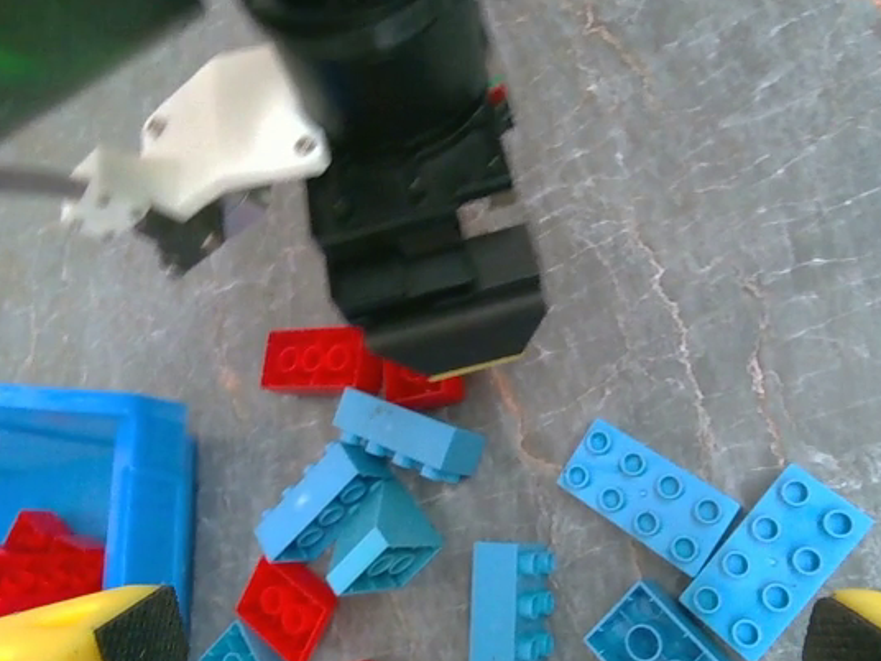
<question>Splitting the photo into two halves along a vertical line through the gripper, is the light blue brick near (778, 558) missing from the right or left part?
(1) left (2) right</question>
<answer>1</answer>
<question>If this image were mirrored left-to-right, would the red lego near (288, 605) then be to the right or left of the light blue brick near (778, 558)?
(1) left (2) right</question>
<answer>2</answer>
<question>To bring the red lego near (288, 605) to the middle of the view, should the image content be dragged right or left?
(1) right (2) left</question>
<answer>1</answer>
